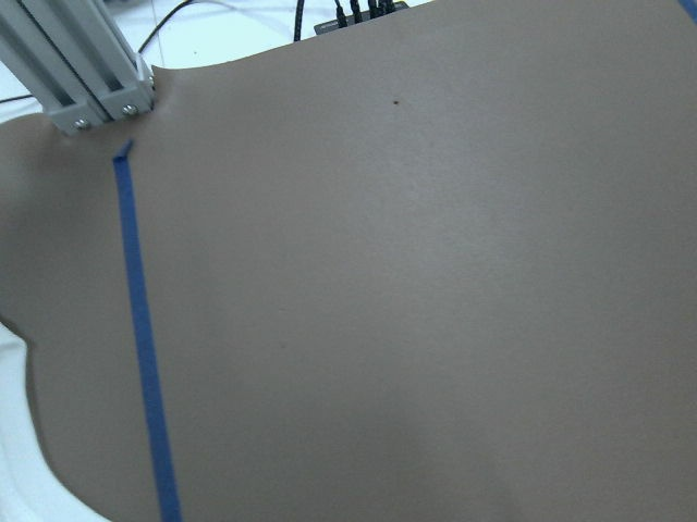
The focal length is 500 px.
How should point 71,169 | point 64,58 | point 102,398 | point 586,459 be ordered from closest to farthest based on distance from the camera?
1. point 586,459
2. point 102,398
3. point 64,58
4. point 71,169

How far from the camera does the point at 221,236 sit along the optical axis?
303 mm

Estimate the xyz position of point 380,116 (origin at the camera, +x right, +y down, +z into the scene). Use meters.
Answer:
(0.020, -0.093, 0.329)

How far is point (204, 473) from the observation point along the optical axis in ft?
0.816

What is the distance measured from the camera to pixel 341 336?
27.1 cm

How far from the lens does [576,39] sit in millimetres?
340

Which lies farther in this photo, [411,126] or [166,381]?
[411,126]

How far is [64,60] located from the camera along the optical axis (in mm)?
297

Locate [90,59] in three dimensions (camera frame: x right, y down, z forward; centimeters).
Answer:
(-15.5, -12.0, 30.0)

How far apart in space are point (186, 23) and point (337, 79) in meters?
0.282

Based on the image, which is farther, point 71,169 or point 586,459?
point 71,169

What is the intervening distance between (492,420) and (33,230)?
0.973ft

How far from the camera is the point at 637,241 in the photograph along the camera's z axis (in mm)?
276

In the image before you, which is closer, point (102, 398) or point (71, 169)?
point (102, 398)

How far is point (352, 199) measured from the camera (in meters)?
0.305

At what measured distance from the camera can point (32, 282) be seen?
30.3cm

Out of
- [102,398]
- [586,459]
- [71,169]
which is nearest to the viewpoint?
[586,459]

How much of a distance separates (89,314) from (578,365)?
0.268 meters

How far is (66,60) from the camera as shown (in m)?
0.300

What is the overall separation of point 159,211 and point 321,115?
12.1 cm

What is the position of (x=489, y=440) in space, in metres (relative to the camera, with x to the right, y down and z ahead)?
(0.067, 0.087, 0.242)

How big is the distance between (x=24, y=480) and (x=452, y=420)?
219 millimetres

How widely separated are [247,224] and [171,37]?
33.2 cm
